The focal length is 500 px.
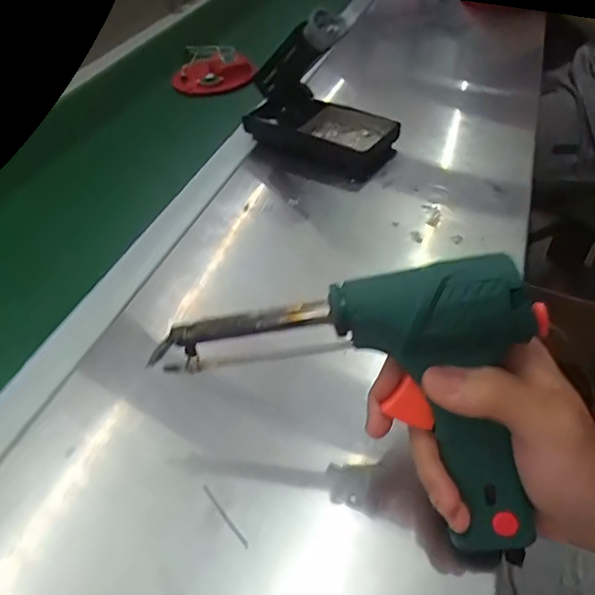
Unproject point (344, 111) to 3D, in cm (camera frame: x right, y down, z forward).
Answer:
(5.6, -22.4, 60.2)

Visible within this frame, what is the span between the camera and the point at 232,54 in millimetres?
786

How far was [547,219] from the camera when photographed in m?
1.42

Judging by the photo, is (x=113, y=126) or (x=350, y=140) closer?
(x=350, y=140)

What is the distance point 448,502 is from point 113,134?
1.07 metres

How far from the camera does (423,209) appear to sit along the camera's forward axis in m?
0.48

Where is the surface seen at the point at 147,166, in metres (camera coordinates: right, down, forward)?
(-0.334, -0.292, 1.119)

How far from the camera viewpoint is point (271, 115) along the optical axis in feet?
1.96

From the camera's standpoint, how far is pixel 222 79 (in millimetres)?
751

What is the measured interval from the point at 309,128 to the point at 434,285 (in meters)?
0.39

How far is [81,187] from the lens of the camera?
115.7cm

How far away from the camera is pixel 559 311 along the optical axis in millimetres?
907

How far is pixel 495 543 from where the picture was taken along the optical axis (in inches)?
9.56

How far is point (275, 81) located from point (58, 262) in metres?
0.89

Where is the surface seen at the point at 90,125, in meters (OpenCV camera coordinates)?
(-0.445, -0.370, 1.079)

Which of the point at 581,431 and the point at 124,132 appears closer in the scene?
the point at 581,431

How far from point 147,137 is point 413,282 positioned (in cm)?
99.8

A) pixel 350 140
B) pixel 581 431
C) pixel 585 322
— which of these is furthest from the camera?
pixel 585 322

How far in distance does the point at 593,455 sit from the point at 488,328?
0.218 feet

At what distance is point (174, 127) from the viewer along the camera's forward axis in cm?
106.3

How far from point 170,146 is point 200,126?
0.302 ft

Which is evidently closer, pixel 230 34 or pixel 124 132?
pixel 230 34

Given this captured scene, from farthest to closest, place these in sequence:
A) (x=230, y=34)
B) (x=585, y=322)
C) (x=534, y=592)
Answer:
1. (x=585, y=322)
2. (x=230, y=34)
3. (x=534, y=592)
